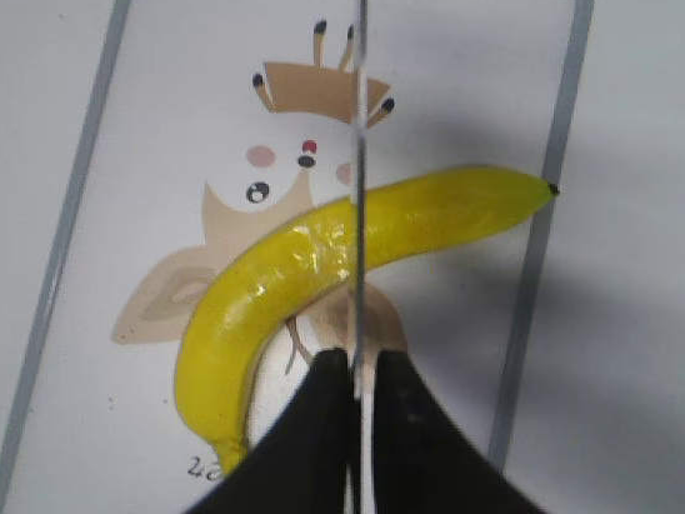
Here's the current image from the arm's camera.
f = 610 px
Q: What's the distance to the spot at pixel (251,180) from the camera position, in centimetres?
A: It's 28 centimetres away.
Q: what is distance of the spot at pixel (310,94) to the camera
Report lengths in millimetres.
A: About 280 millimetres.
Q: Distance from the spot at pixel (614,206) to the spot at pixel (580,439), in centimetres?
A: They're about 10 centimetres apart.
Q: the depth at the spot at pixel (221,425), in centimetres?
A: The spot at pixel (221,425) sits about 26 centimetres away.
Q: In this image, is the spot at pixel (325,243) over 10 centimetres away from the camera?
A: yes
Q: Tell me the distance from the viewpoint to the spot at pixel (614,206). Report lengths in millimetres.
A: Estimated at 268 millimetres.
